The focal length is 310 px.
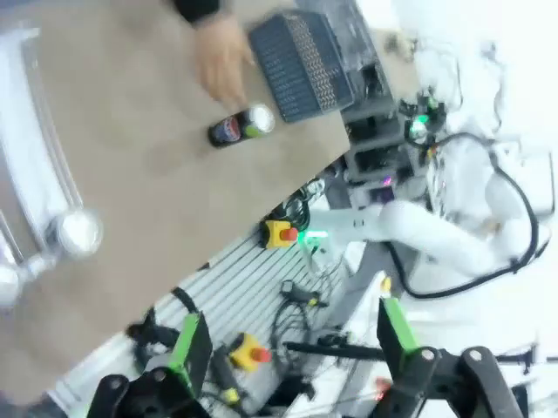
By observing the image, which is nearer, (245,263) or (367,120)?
(245,263)

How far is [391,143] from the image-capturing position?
289.2cm

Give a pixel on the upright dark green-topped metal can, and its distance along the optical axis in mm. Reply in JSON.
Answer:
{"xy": [240, 127], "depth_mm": 575}

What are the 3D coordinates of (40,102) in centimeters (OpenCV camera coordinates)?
(-37.7, -18.9, 35.4)

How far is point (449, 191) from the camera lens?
2.775m

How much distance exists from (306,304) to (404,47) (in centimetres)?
249.8

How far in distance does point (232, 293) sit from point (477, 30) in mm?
3753

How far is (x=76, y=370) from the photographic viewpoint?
0.476 metres

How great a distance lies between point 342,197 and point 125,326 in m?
3.005

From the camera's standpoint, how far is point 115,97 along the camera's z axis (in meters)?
0.459

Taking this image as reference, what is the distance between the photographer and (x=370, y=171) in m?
3.280

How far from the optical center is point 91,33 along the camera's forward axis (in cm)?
41.3

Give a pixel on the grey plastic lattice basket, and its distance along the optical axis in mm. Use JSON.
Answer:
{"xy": [301, 65], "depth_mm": 717}

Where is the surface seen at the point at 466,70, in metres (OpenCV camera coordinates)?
(2.088, -1.777, 2.910)

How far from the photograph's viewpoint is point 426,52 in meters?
3.047

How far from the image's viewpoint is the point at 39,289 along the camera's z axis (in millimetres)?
348

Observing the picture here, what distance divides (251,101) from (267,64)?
129 millimetres

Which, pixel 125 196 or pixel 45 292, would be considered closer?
pixel 45 292

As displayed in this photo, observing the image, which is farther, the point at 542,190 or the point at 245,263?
the point at 542,190
